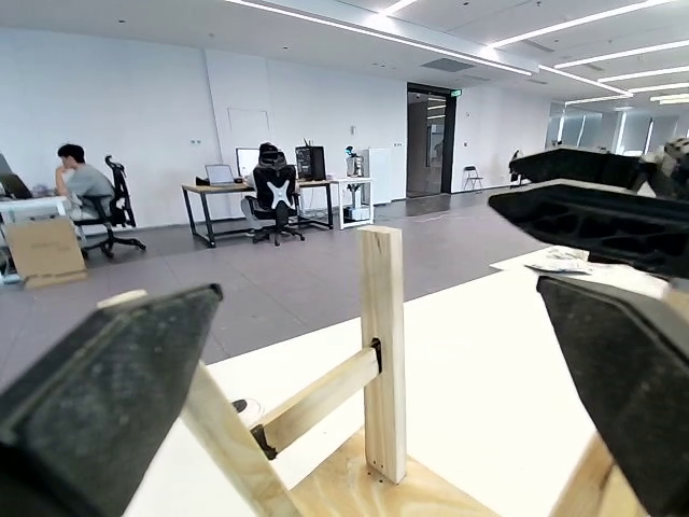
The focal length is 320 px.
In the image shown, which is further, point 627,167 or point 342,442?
point 342,442

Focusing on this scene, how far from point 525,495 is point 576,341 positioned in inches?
11.37

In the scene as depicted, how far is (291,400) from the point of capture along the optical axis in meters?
0.198

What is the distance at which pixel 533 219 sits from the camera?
0.510 feet

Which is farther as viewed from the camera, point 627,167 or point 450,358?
point 450,358

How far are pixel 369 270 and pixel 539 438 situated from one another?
0.891 feet

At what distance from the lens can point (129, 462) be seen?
0.064 m

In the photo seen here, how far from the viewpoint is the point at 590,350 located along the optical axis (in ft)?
0.234

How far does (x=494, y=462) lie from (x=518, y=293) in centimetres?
45.1

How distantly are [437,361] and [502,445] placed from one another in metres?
0.144

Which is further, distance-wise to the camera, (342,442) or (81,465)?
(342,442)

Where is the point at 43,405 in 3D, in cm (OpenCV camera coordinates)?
(-5.1, 2.1, 5.2)

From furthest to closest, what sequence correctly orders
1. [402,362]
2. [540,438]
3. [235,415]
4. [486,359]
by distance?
[486,359], [540,438], [402,362], [235,415]

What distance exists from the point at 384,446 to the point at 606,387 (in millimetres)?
247

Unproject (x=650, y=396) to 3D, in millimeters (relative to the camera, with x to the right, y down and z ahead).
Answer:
(51, 22, 58)

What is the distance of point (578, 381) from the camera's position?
0.076 m

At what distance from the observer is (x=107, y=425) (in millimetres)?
61

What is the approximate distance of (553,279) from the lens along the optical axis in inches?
3.37

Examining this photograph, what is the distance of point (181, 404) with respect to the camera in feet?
0.245

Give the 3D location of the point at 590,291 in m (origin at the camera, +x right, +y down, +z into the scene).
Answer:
(0.051, 0.004, 0.074)

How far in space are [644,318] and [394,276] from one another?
17.9 centimetres

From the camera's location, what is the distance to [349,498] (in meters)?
0.276

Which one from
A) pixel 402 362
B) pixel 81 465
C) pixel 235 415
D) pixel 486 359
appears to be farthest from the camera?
pixel 486 359
